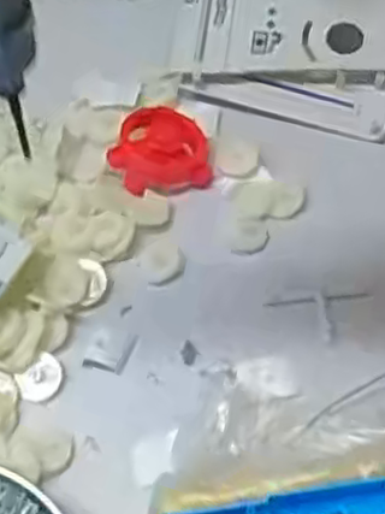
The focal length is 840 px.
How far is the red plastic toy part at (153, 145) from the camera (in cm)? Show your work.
Edges: (106, 155), (211, 155)
Real size ≈ 5.7 cm
Apparent size = 211 − 106 = 105 px
Depth = focal length × real size / apparent size = 840 × 5.7 / 105 = 45.6 cm
